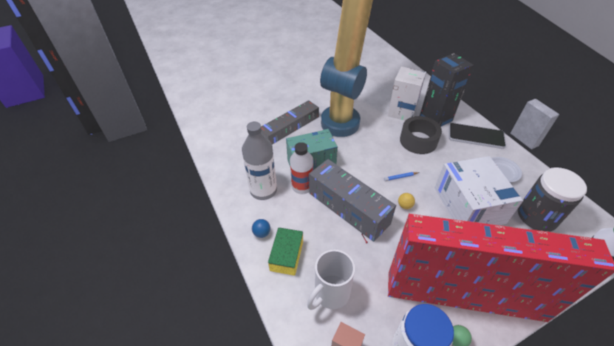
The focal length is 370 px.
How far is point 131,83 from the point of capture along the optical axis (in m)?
2.477

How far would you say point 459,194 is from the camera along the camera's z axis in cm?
80.3

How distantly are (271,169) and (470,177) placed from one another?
449 millimetres

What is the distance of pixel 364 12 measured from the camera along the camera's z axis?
0.833 metres

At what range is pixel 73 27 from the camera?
1.637 meters

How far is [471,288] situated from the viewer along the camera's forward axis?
651 mm

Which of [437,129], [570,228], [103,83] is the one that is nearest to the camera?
[570,228]

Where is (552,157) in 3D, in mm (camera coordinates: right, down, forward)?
(1339, -86, 1988)

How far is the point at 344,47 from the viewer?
0.881 meters

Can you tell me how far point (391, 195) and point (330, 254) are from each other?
0.284 m

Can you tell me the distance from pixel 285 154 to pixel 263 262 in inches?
12.79

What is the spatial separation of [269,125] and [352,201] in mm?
360

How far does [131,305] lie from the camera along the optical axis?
4.807ft

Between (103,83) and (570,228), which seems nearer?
(570,228)

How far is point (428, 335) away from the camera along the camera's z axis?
0.574 metres

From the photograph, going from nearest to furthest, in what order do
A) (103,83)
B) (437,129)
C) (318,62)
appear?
(437,129), (318,62), (103,83)

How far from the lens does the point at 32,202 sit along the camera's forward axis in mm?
1812

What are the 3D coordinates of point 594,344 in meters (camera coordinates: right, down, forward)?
(1.066, 0.637, 1.349)

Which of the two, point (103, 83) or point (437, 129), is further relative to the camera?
point (103, 83)

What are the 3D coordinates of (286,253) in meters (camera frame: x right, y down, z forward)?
(-0.042, 0.165, 0.755)

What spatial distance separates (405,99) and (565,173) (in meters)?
0.432

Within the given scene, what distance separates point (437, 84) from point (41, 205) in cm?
188.4
